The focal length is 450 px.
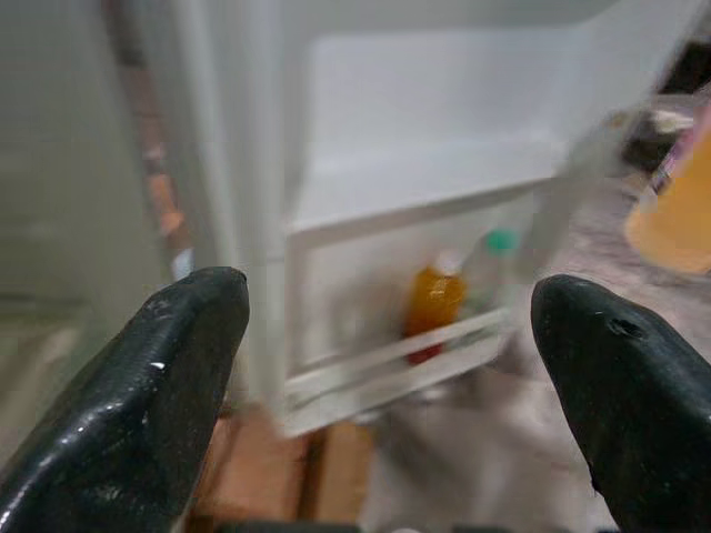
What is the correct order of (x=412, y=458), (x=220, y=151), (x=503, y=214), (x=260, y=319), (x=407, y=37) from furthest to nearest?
(x=412, y=458)
(x=503, y=214)
(x=260, y=319)
(x=407, y=37)
(x=220, y=151)

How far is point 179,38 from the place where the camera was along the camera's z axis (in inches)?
8.44

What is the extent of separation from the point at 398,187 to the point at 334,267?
13.8cm

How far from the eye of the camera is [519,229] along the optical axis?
0.53 metres

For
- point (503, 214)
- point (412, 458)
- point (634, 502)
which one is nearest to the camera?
point (634, 502)

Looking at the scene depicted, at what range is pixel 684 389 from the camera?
0.195 ft

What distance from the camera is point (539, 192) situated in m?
0.49

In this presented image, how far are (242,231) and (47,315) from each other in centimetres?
26.4

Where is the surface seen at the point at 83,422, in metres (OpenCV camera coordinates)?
(-0.033, 0.019, 0.054)

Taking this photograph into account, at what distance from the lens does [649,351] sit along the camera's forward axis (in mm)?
66

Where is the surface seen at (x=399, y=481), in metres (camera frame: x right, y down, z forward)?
(0.079, 0.405, 0.841)

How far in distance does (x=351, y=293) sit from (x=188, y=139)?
318mm

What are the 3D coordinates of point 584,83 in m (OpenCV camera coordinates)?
(0.210, -0.169, 0.408)

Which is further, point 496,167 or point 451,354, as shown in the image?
point 451,354

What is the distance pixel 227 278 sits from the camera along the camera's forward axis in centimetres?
9.3

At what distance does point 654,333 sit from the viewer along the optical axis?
68 millimetres

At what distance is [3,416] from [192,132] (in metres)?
0.33

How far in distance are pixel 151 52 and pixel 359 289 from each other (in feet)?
1.18

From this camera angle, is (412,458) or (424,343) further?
(412,458)

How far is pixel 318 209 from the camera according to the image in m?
0.38

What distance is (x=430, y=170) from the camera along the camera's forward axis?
0.42m

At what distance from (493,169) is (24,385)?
48.0cm
